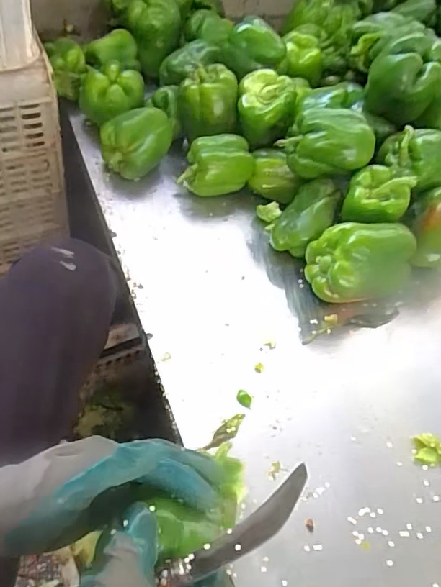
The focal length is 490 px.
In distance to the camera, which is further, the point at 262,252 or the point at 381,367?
the point at 262,252

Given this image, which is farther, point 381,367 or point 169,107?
point 169,107

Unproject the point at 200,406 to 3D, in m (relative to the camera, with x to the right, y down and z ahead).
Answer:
(-0.024, 0.128, 0.534)

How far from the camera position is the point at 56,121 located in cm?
75.1

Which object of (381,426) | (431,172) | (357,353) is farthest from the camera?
(431,172)

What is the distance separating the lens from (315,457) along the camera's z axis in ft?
1.72

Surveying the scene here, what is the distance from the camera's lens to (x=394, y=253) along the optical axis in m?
0.66

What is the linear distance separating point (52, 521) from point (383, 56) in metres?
0.73

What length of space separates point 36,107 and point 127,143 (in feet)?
0.51

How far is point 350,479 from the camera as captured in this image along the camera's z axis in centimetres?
51.6

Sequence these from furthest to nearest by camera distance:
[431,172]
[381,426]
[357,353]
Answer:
[431,172]
[357,353]
[381,426]

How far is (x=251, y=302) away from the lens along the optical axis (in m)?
0.64

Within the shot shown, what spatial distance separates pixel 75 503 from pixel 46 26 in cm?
97.8

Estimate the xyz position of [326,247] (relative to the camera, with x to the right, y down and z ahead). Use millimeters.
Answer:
(127, -52, 641)

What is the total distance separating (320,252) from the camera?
2.132 feet

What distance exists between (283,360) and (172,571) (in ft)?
1.05

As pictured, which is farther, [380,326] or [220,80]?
[220,80]

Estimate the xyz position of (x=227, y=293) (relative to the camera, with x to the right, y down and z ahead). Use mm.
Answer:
(5, 4, 645)

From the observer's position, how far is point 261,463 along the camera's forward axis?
50.5 cm

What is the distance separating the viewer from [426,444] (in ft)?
1.81

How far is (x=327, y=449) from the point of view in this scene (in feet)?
1.75

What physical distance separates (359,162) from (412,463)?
379 millimetres

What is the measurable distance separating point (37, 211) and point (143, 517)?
2.142 ft
